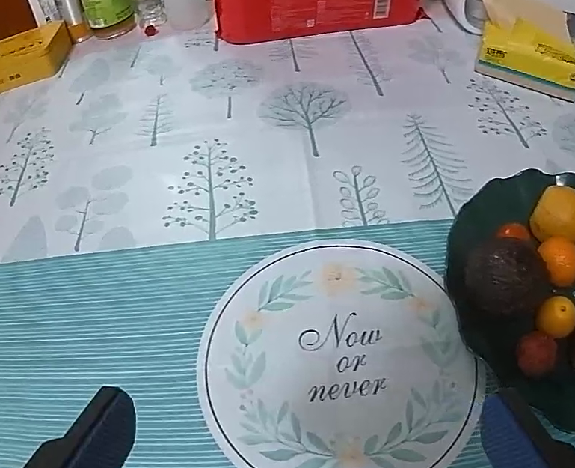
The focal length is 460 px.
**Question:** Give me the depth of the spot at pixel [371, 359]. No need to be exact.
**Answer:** 31 cm.

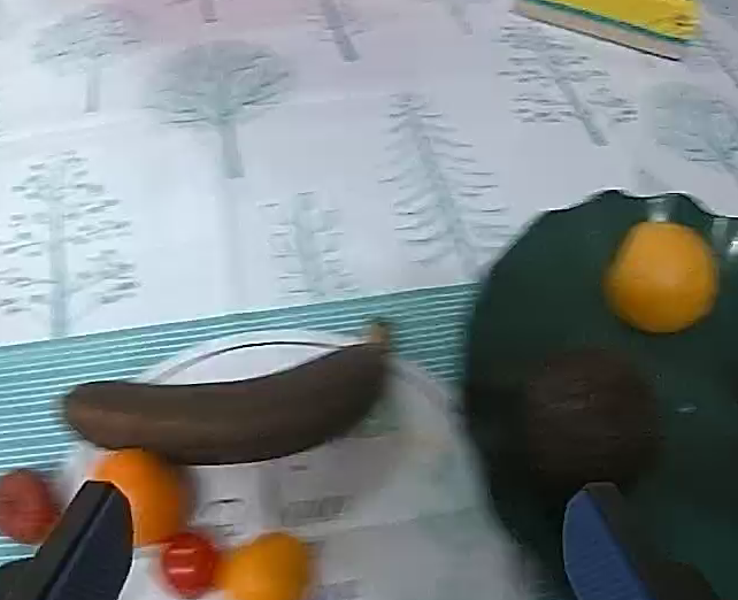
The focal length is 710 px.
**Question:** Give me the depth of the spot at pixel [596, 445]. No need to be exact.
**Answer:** 26 cm.

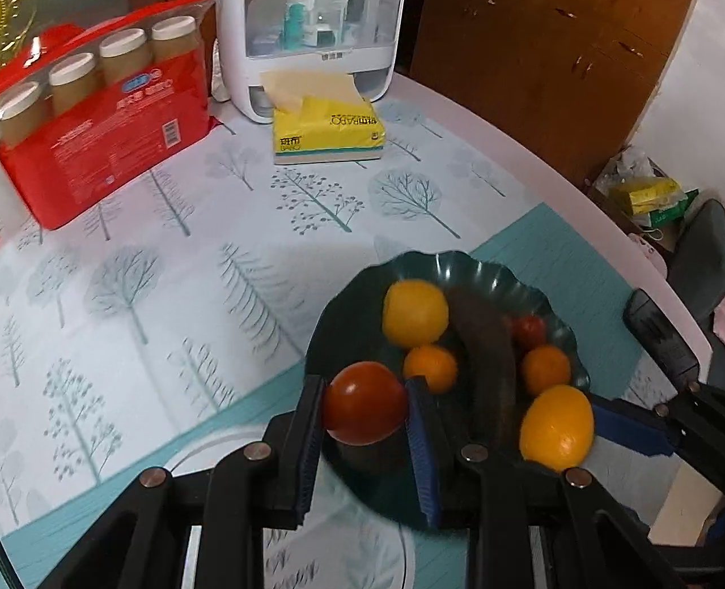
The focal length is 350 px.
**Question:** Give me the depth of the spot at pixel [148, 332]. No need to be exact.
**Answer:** 26 cm.

